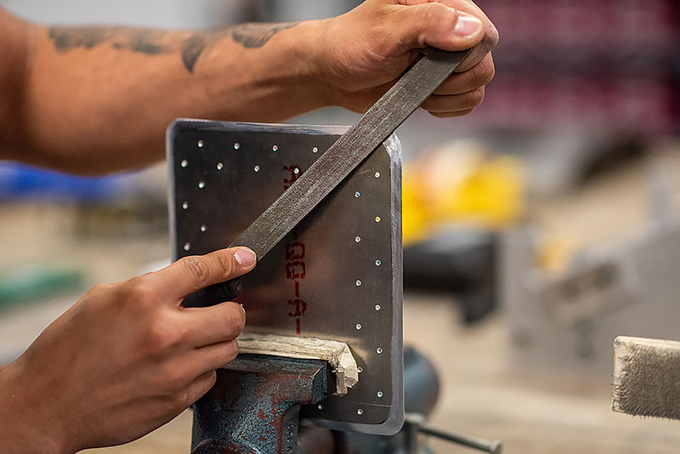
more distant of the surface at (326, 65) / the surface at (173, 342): The surface at (326, 65).
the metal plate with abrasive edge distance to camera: 1096 mm.
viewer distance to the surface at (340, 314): 1087 mm.
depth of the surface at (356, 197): 1074 mm.
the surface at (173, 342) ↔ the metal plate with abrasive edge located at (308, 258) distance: 179 mm.
